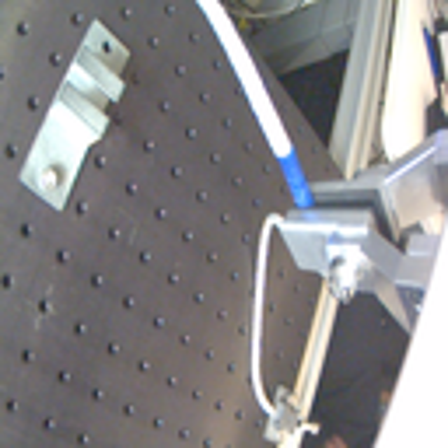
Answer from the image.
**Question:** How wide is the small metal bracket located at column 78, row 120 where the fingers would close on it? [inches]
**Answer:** Approx. 1.2 inches.

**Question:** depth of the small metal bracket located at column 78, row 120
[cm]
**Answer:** Approx. 18.4 centimeters.

